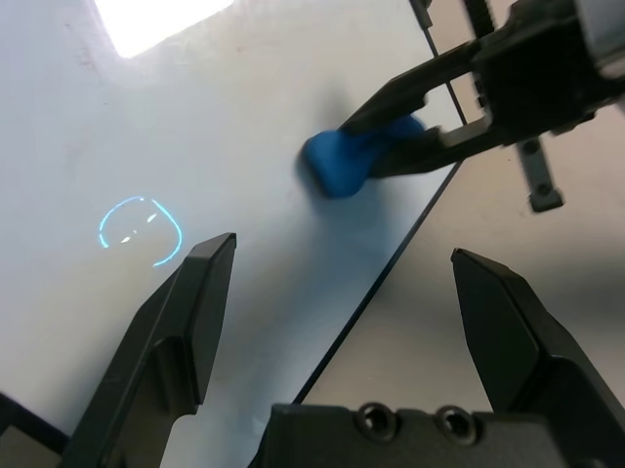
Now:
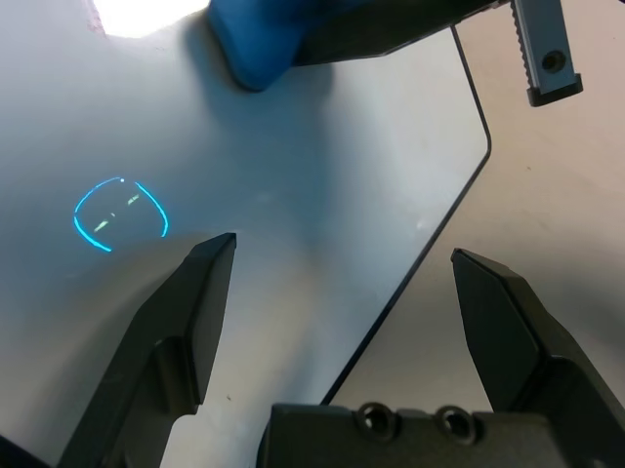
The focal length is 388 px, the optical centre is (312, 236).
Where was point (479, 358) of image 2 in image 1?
on the gripper
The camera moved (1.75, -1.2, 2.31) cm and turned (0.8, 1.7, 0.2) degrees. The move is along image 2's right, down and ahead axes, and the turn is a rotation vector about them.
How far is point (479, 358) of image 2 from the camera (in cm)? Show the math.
Match in image 1: it moves with the camera, so can't triangulate
Depth ≈ 10.8 cm
